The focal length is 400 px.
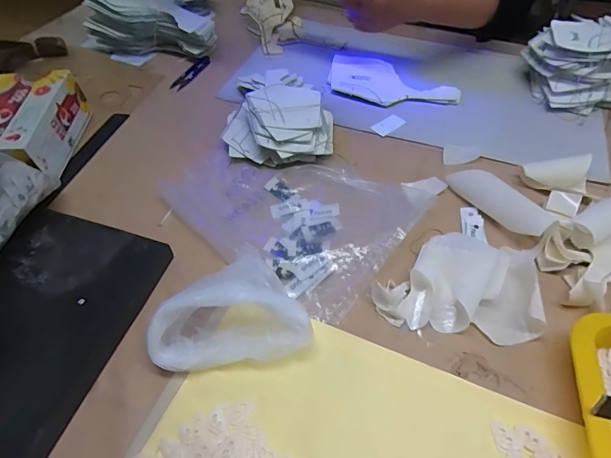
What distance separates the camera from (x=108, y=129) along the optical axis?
0.566 m

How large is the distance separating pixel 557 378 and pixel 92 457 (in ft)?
1.320

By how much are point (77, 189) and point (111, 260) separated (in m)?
0.164

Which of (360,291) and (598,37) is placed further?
(598,37)

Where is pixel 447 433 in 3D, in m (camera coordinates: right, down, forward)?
(0.117, 0.168, 0.330)

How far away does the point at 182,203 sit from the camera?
0.497m

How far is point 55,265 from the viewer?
0.407m

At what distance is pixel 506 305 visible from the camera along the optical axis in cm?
39.4

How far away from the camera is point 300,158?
1.724ft

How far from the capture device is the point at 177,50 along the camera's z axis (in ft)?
2.270

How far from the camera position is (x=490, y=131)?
0.577m

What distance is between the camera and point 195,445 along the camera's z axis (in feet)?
1.070

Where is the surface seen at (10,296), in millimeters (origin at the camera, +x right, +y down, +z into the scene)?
(-284, 65, 386)

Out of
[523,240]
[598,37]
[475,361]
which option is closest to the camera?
[475,361]

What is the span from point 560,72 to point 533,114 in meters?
0.067

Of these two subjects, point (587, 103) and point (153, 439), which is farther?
point (587, 103)

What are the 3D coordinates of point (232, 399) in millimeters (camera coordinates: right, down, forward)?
(-63, 149, 350)

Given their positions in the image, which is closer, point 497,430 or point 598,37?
point 497,430

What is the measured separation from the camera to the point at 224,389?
0.355 meters

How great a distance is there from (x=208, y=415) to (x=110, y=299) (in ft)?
0.513

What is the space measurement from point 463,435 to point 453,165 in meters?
0.326

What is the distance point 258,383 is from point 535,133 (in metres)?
0.508

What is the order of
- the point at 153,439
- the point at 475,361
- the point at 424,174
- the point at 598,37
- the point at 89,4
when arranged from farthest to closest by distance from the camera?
the point at 89,4 → the point at 598,37 → the point at 424,174 → the point at 475,361 → the point at 153,439
